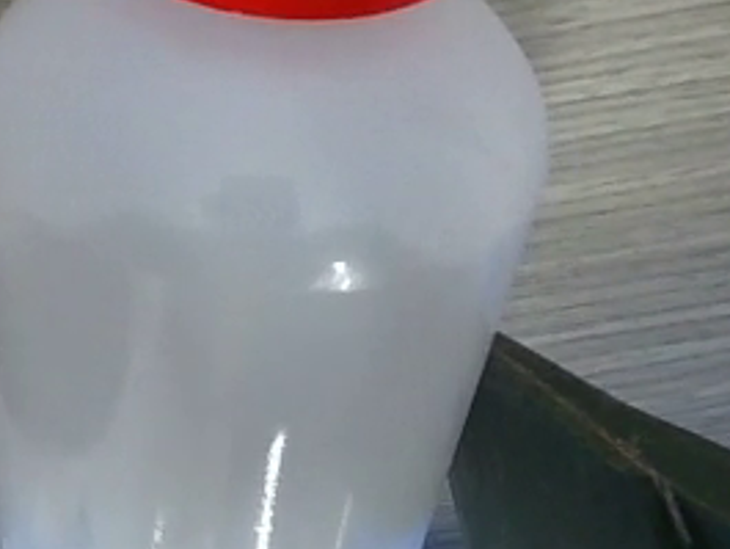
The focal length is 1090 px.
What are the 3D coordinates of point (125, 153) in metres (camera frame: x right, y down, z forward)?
(-0.021, -0.010, 0.091)

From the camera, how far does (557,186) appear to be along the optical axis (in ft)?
0.54

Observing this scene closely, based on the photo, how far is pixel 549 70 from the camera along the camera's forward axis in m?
0.15

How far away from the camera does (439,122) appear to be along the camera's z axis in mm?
96

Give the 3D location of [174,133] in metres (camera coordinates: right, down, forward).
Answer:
(-0.016, -0.012, 0.090)

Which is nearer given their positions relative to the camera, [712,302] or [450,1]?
[450,1]

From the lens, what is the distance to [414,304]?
103mm

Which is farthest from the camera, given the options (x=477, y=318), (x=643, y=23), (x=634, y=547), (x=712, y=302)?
(x=712, y=302)

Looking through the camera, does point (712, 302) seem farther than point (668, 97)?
Yes

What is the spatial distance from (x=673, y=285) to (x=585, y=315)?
0.55 inches

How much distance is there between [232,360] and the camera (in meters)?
0.10

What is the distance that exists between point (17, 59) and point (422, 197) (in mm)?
39

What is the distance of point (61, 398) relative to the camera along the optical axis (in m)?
0.11

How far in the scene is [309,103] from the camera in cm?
9.1

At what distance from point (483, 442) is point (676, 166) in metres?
0.06

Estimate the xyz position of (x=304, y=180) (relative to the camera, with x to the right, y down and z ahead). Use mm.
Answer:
(-5, -8, 92)

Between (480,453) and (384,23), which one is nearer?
(384,23)

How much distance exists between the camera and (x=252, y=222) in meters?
0.09

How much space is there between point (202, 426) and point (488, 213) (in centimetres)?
3.4

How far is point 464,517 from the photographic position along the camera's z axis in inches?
5.49

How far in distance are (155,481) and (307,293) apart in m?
0.03

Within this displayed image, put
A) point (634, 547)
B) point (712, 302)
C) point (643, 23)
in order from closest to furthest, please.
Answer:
1. point (634, 547)
2. point (643, 23)
3. point (712, 302)

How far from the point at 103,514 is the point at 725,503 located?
0.06 m
